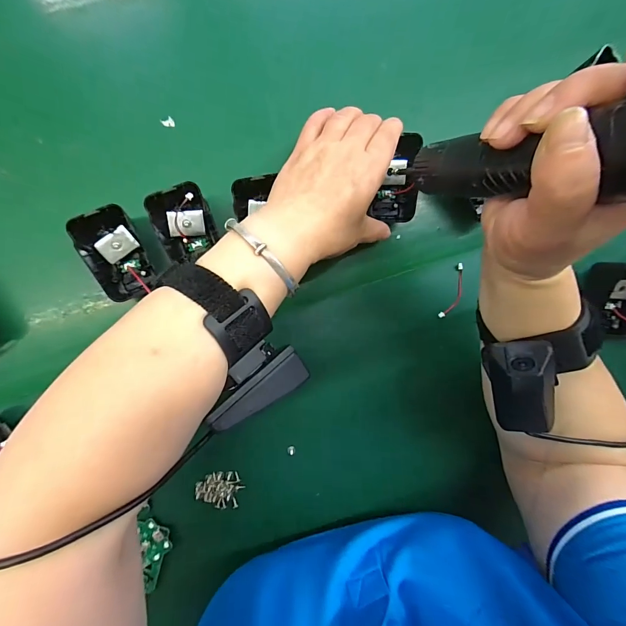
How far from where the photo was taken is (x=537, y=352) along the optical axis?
0.193 meters

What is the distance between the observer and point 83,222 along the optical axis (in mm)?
258

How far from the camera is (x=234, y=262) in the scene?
0.656 ft

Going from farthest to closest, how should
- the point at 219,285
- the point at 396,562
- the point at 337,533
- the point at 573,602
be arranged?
the point at 337,533
the point at 396,562
the point at 573,602
the point at 219,285

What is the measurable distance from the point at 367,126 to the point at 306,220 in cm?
9.4

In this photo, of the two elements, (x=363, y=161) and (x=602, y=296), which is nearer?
(x=363, y=161)

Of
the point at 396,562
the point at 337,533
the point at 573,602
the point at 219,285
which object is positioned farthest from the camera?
the point at 337,533

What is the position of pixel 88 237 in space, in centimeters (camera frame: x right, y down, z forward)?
(-17.4, -6.0, 26.6)

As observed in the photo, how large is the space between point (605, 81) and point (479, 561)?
10.95 inches

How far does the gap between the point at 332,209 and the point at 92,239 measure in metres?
0.191

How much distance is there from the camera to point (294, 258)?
0.701 ft

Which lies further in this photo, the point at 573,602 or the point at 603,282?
the point at 603,282

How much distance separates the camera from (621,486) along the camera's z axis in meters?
0.246

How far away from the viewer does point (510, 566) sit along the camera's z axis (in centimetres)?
23.3

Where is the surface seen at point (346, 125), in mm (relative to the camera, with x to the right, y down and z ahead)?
(24, -136, 248)

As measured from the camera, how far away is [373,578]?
0.807ft

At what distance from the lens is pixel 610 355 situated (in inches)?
14.25

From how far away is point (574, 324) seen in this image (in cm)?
20.8

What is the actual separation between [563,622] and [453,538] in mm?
76

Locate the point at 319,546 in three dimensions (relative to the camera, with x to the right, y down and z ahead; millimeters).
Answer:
(5, 188, 282)

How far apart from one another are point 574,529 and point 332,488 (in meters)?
0.181

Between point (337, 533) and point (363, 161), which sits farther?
point (337, 533)
